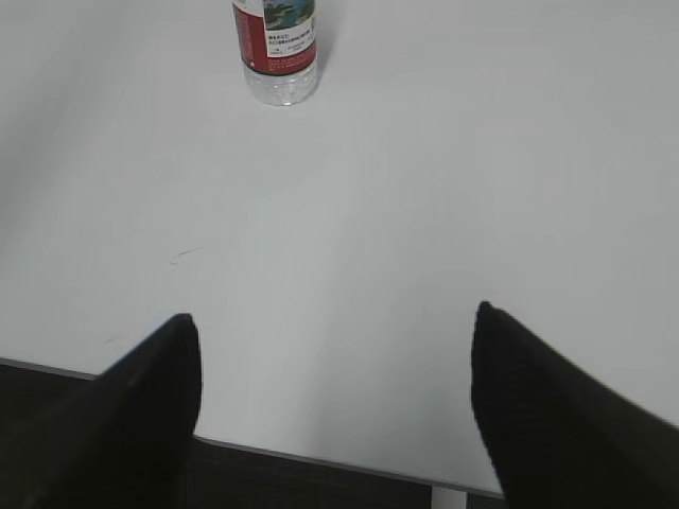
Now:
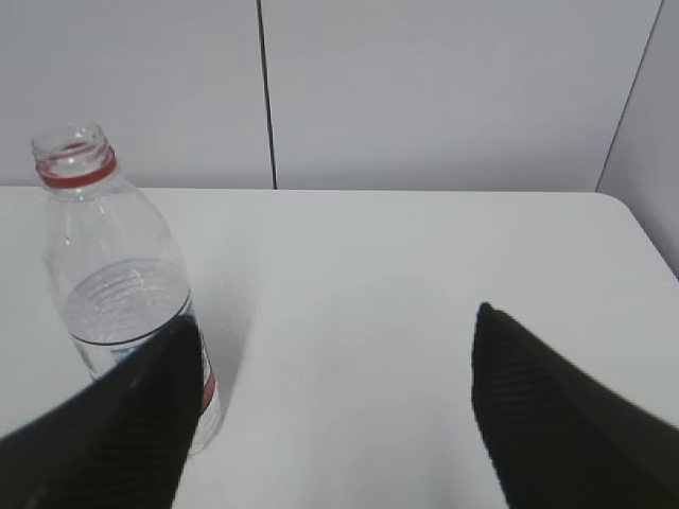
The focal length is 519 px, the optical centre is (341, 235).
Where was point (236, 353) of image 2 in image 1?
[325, 47]
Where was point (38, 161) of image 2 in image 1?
out of view
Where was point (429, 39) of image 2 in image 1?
out of view
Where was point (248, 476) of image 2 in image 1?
[334, 119]
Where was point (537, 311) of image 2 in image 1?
[576, 48]
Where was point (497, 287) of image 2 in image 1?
[547, 28]
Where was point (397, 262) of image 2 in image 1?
[464, 0]
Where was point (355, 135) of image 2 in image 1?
out of view
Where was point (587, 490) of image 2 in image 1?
on the gripper
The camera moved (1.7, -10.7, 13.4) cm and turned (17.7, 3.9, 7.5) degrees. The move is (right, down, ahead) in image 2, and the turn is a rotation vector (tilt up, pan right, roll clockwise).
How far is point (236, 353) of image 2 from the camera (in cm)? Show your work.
In image 1: (325, 47)
Lens distortion: small
With the camera's turn undone = (325, 47) rotated by (-17.7, -3.9, -7.5) degrees = (278, 220)
Parallax in y = 220 − 353 = -133 px
Pixels from centre = 220 − 235 = -15 px
Depth = (focal length × move down − pixels from centre × move ahead) / parallax = (519 × (-10.7) − (-15) × 13.4) / (-133) = (-5553.3 − (-201)) / (-133) = -5352.3 / (-133) = 40.2 cm
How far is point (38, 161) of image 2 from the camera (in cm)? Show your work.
In image 1: out of view, so can't triangulate
Estimated depth ≈ 21.8 cm
